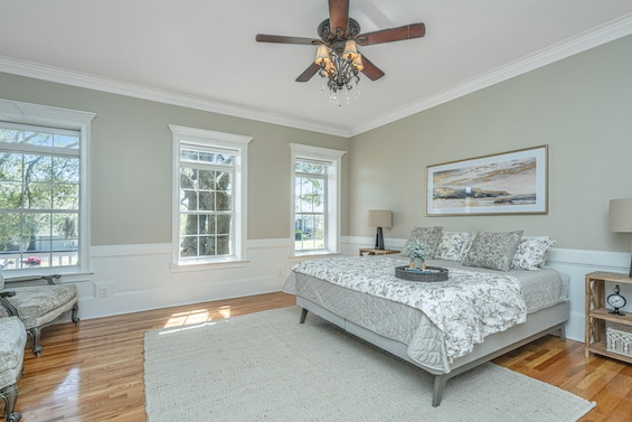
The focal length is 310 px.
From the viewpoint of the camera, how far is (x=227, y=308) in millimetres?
4031

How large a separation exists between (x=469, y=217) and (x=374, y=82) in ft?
6.65

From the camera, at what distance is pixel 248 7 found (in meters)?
2.49

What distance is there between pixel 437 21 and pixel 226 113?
10.1 feet

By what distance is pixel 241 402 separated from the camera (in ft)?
6.33

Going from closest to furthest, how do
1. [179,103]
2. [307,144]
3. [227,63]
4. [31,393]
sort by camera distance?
[31,393] < [227,63] < [179,103] < [307,144]

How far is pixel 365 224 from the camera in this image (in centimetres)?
540

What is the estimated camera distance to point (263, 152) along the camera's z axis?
491cm

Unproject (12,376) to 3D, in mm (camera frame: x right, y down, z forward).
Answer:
(-1735, 951, 1776)

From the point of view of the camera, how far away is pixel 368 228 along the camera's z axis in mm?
5338

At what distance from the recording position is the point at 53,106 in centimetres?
355

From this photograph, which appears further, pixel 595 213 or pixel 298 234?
pixel 298 234

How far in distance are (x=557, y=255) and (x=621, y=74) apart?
66.4 inches

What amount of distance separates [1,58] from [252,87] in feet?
8.30

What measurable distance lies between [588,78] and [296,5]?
2745 millimetres

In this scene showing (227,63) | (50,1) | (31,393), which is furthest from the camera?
(227,63)

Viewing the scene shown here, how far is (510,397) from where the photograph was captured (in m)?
1.93

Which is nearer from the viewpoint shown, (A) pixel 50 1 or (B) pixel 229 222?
(A) pixel 50 1

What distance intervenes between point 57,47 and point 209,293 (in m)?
3.22

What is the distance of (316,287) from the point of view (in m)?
3.05

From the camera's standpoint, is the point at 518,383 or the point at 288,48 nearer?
the point at 518,383

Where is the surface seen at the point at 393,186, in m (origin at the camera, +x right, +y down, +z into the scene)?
(1.23, -0.39, 4.88)

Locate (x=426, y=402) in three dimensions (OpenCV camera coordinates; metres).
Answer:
(0.70, 1.21, 1.90)
